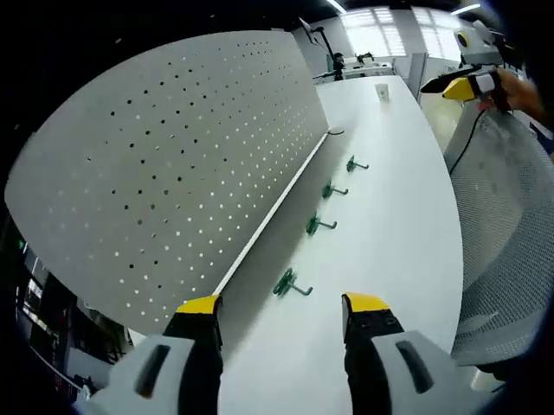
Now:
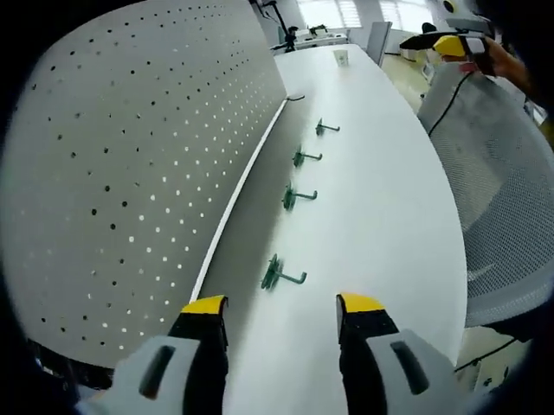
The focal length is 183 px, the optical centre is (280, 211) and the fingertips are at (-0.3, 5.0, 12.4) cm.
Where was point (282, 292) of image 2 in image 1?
[291, 301]
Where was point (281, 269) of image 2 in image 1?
[293, 281]
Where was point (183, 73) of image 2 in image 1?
[233, 106]
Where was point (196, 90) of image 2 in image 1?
[243, 122]
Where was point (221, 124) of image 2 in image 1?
[263, 155]
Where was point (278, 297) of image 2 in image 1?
[286, 305]
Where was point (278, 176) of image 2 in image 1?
[307, 206]
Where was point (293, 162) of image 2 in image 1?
[322, 194]
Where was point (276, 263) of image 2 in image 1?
[290, 275]
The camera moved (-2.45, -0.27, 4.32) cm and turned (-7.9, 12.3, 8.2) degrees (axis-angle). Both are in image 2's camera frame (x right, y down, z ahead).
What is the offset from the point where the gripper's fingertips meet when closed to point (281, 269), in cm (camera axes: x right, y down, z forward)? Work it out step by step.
Match in image 1: (293, 281)
Lens distortion: too large to triangulate
Depth by eye ≈ 21.3 cm
Right of the camera ≈ 0.1 cm
Down from the camera ≈ 7.1 cm
Offset = (right, down, depth) − fingertips = (0.1, 7.1, 21.3) − (-0.3, 5.0, 12.4) = (0.4, 2.1, 8.9) cm
Between the fingers? no
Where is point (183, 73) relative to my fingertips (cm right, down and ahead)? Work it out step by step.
Match in image 1: (233, 106)
Lens distortion: too large to triangulate
Depth by eye ≈ 16.3 cm
Right of the camera ≈ -12.9 cm
Down from the camera ≈ -18.3 cm
Offset = (right, down, depth) − fingertips = (-12.9, -18.3, 16.3) − (-0.3, 5.0, 12.4) = (-12.6, -23.3, 3.9) cm
Between the fingers? no
